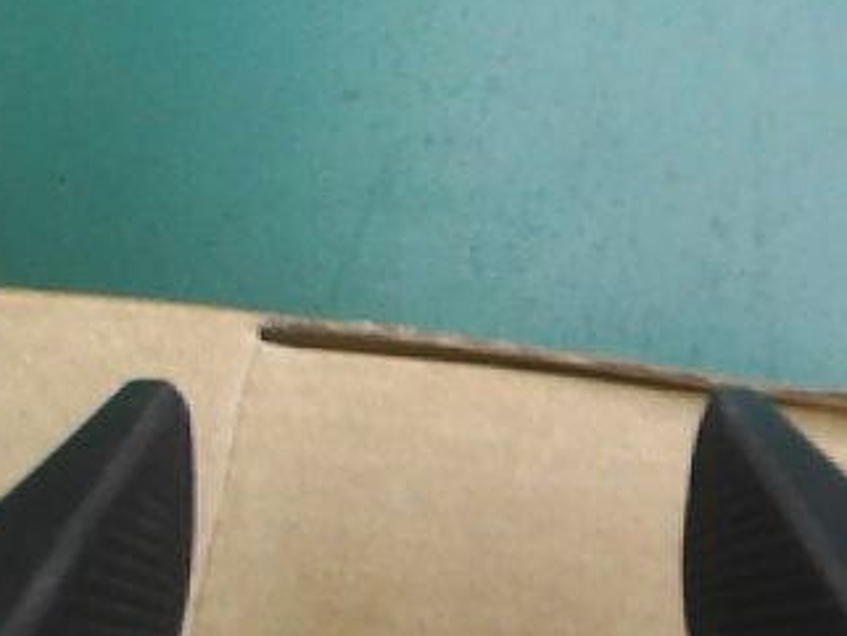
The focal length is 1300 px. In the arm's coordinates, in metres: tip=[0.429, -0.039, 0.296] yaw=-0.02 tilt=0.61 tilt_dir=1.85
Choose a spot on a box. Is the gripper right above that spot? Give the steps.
Box: at (436, 632)
Going straight down, the gripper lands at: (510, 463)
Offset right in the image ≈ -0.009 m
Offset up in the image ≈ -0.020 m
Image right, in the arm's axes = (cos(yaw), sin(yaw)) = (cos(-0.02), sin(-0.02)) = (1.000, -0.020)
Image up, in the arm's axes = (-sin(yaw), cos(yaw)) = (0.020, 1.000)
Move = offset right · image right + offset up · image up = -0.009 · (1.000, -0.020) + (-0.020) · (0.020, 1.000) = (-0.009, -0.020) m
New position = tip + move = (0.429, -0.039) + (-0.009, -0.020) = (0.420, -0.059) m
Distance to move = √((-0.009)² + (-0.020)²) = 0.022 m
Lined up (within 0.02 m)? 0.022 ≥ 0.02, so no
